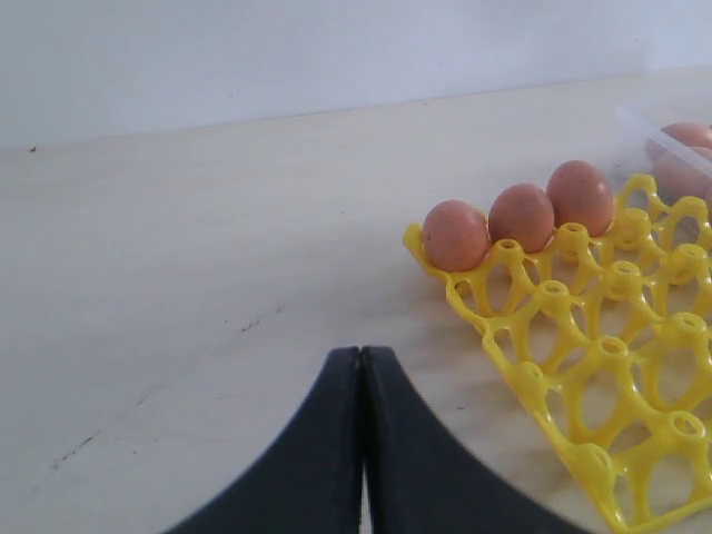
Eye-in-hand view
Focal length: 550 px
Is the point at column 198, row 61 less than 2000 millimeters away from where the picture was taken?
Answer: Yep.
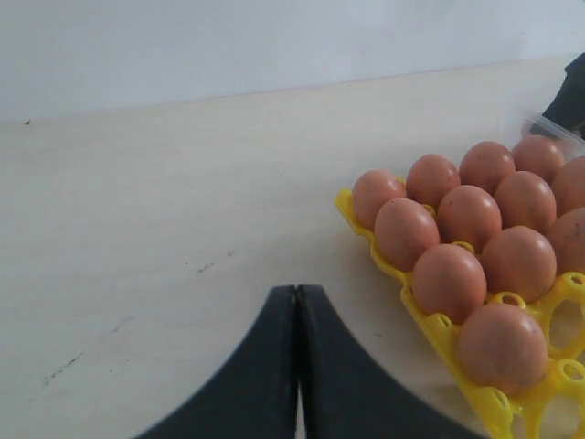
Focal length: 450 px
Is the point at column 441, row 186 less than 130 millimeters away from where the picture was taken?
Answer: Nope.
